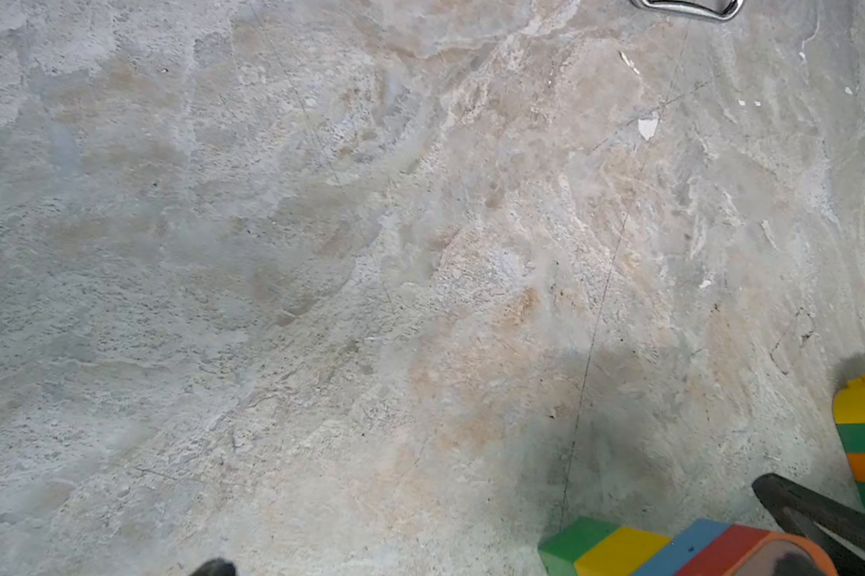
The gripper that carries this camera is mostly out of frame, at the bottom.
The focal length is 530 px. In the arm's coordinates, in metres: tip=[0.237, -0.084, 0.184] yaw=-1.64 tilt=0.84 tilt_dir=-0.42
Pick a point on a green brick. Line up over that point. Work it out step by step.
Green brick: pixel (589, 531)
Spot straight below the gripper: (369, 500)
Gap right in the picture: about 0.107 m
Gap up in the picture: about -0.015 m
Picture right, in the arm's axes = (cos(yaw), sin(yaw)) = (cos(-1.64), sin(-1.64)) = (-0.069, -0.998)
Picture up, in the arm's axes = (-sin(yaw), cos(yaw)) = (0.998, -0.069)
Move = gap right * picture right + gap up * picture up = 0.107 * (-0.069, -0.998) + (-0.015) * (0.998, -0.069) = (-0.022, -0.106) m
New position = tip + move = (0.237, -0.084) + (-0.022, -0.106) = (0.215, -0.190) m
Length of the move = sqrt((-0.022)^2 + (-0.106)^2) = 0.108 m
Lined up before moving (within 0.02 m)? 0.108 >= 0.02, so no
